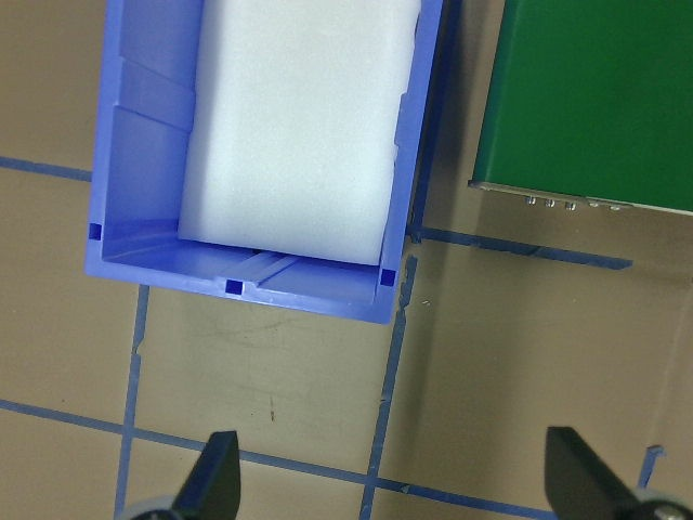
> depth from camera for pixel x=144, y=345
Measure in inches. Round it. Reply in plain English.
Pixel x=144, y=345 lies at roughly 19 inches from the camera.
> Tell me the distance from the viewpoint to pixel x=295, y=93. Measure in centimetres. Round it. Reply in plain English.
Pixel x=295, y=93 sits 40 centimetres from the camera.
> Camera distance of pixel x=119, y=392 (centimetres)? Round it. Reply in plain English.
Pixel x=119, y=392 has a depth from the camera of 49 centimetres.
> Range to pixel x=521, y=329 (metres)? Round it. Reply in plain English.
The z-distance from the camera to pixel x=521, y=329 is 0.44 metres.
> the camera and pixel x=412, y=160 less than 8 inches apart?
no
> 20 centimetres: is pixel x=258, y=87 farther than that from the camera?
yes
